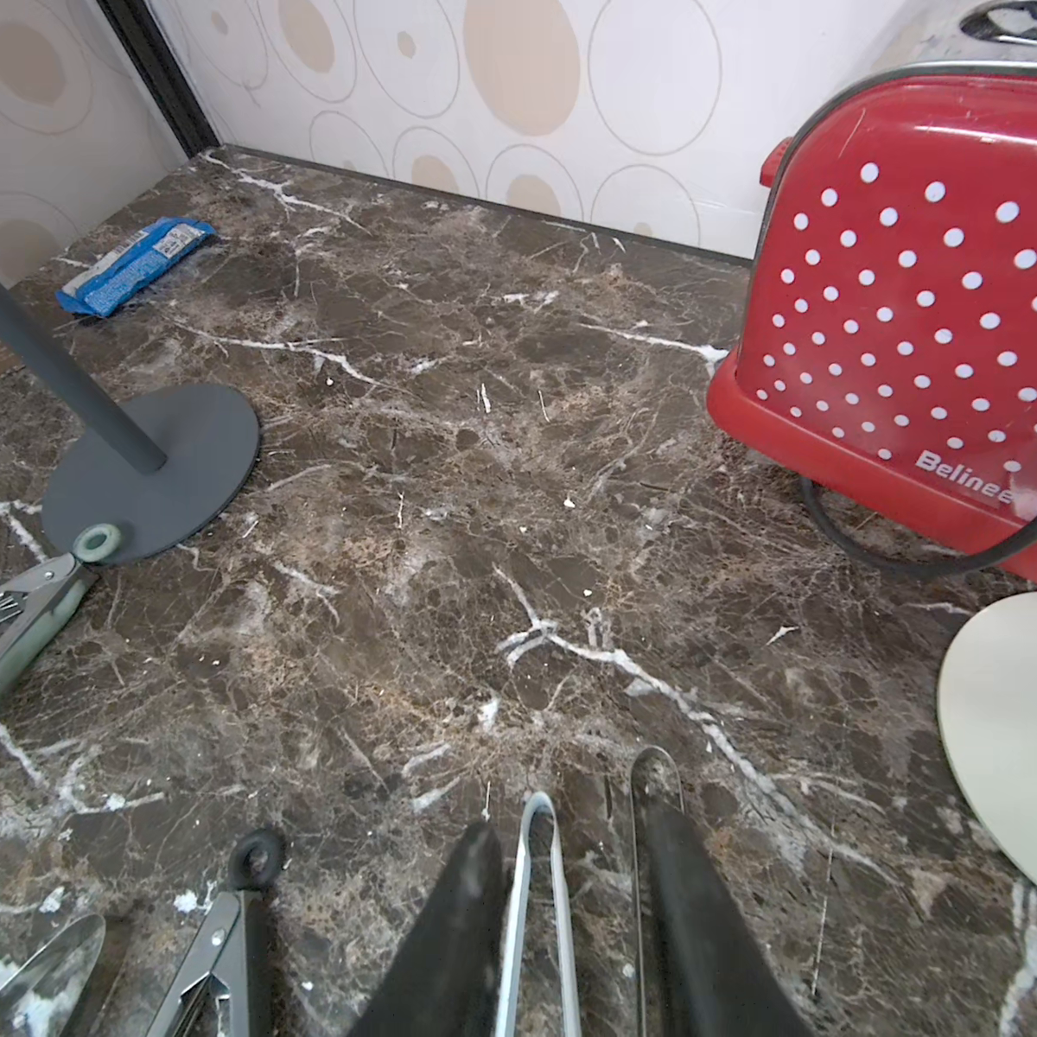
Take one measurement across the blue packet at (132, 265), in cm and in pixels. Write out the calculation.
Actual span ≈ 12.5 cm
Opposite edges: (70, 312), (193, 221)
Span in the image = √((193 - 70)² + (312 - 221)²) = 153 px
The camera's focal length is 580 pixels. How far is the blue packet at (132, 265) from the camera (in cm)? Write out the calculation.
Distance = focal length × actual span / span in the image = 580 × 12.5 / 153 = 47.4 cm
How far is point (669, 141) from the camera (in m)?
0.455
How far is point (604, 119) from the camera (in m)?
0.466
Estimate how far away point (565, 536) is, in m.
0.336
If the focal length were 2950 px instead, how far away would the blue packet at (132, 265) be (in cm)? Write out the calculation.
Distance = focal length × actual span / span in the image = 2950 × 12.5 / 153 = 241.0 cm
